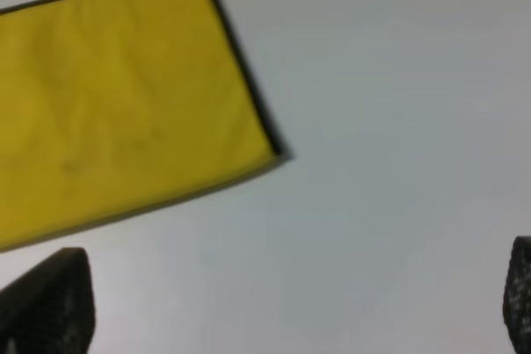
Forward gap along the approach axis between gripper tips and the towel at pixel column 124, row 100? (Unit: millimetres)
383 millimetres
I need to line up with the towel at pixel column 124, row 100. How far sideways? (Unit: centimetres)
15.0 centimetres to the left
